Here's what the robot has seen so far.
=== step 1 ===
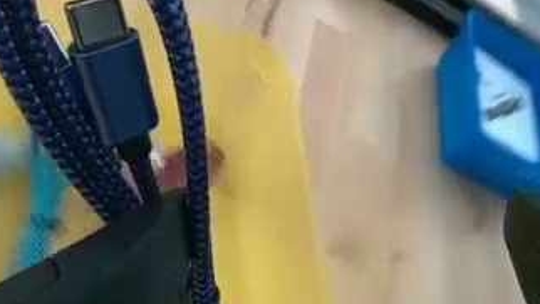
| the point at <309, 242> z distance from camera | 34.1 cm. |
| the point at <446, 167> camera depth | 43.5 cm. |
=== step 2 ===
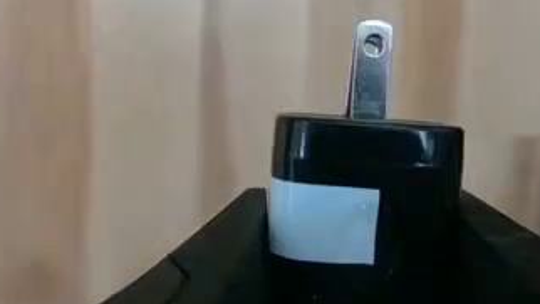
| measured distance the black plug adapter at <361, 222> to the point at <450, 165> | 1.8 cm. |
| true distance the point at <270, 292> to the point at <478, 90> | 21.1 cm. |
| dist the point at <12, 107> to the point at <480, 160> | 21.5 cm. |
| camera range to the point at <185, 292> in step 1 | 11.1 cm. |
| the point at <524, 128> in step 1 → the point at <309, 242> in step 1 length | 23.9 cm. |
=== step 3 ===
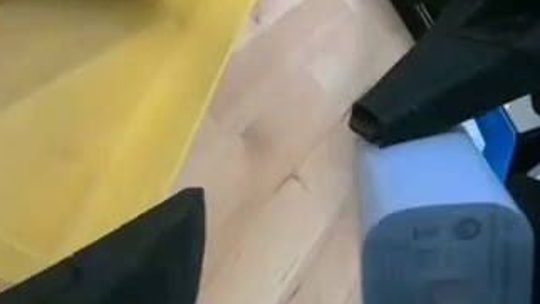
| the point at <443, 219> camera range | 8.4 cm. |
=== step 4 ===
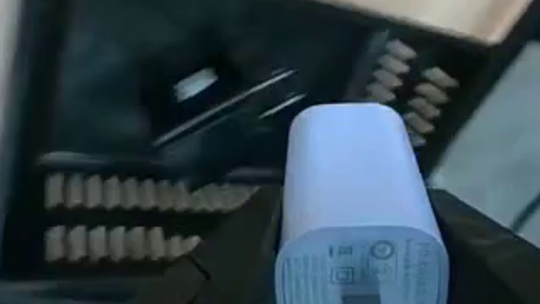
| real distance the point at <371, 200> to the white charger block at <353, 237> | 0.8 cm. |
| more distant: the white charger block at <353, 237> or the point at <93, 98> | The point at <93, 98>. |
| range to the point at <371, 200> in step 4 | 8.5 cm. |
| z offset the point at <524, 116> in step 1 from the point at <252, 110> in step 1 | 10.0 cm. |
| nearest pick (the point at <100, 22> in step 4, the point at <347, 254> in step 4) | The point at <347, 254> in step 4. |
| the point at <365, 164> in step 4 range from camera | 9.5 cm. |
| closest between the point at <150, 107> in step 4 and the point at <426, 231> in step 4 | The point at <426, 231> in step 4. |
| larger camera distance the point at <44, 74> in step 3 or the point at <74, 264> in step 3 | The point at <44, 74> in step 3. |
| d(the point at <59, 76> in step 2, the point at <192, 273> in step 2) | 16.5 cm. |
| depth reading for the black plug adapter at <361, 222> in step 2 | 8.8 cm. |
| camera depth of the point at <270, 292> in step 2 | 9.1 cm. |
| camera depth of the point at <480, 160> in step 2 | 27.2 cm. |
